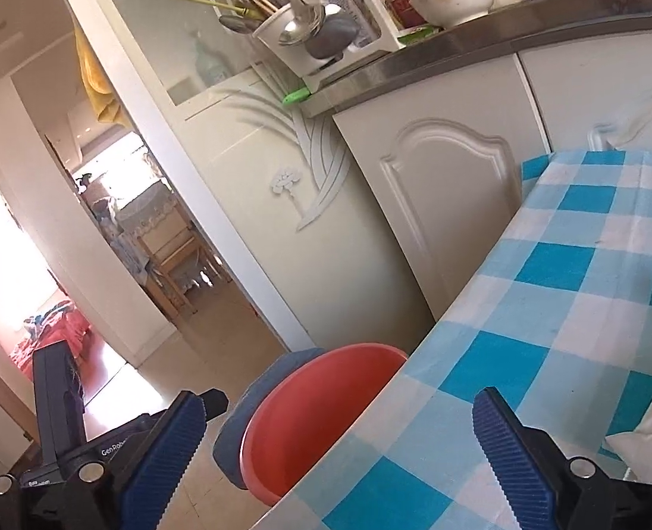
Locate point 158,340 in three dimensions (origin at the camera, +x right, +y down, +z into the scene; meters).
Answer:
(-1.244, 0.538, 2.470)

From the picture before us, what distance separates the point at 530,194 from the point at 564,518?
374 millimetres

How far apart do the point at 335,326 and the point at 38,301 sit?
4.475 meters

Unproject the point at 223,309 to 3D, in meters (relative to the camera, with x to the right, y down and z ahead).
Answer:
(-0.670, 0.281, 2.316)

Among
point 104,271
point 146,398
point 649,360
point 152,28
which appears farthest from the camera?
point 104,271

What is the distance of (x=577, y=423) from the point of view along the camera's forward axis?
14.7cm

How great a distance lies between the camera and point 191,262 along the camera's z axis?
2708 millimetres

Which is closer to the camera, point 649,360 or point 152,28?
point 649,360

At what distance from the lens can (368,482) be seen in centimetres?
18.8

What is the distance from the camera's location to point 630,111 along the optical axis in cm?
29.0

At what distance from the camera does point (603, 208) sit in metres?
0.270

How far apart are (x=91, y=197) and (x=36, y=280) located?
157.8 centimetres

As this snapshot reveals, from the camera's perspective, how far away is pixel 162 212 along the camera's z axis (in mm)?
2317

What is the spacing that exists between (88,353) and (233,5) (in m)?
4.119

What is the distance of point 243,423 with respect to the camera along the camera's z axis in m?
0.491

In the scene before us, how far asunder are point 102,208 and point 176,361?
1485 mm

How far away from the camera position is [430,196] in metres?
0.648

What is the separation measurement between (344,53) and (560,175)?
0.399m

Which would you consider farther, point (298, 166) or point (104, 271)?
point (104, 271)

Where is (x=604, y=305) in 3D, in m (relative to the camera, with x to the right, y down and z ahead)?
(0.188, 0.023, 0.195)

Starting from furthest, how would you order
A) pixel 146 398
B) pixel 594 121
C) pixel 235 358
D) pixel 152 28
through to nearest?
pixel 146 398, pixel 235 358, pixel 152 28, pixel 594 121

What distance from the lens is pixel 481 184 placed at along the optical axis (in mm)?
545

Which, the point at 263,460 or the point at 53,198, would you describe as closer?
the point at 263,460
